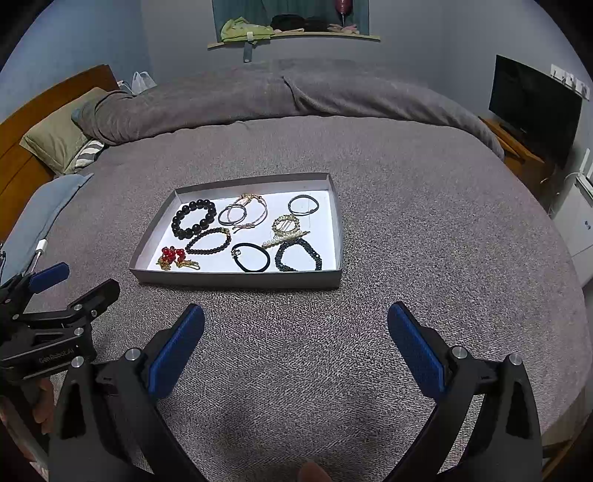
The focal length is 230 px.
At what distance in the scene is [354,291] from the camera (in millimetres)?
253

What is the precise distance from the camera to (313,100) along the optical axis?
618 millimetres

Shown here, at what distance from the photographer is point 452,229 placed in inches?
11.76

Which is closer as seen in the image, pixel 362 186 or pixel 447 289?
pixel 447 289

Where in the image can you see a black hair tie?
(251, 257)

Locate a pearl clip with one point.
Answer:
(284, 238)

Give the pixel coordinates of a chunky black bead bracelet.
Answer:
(194, 218)

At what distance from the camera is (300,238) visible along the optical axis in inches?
12.27

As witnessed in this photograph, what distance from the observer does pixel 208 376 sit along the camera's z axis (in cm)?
19.7

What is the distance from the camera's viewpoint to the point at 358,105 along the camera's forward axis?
61.4cm

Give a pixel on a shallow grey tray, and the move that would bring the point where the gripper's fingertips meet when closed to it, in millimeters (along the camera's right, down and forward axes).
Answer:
[237,279], offset (-65, 4, 123)

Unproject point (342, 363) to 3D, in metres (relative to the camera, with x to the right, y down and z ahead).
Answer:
(0.048, 0.116, 0.198)

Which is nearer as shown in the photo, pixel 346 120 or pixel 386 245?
pixel 386 245

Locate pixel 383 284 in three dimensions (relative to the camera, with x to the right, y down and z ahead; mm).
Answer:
(107, 48, 254)

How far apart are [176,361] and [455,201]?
451 millimetres

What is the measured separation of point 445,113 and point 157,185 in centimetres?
91.1

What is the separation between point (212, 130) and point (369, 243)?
0.629 meters

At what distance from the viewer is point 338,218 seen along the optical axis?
300 mm

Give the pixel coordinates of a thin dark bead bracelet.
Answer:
(208, 241)

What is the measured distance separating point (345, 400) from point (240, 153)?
20.77 inches

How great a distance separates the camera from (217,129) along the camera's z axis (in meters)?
0.651

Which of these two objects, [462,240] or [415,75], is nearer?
[462,240]
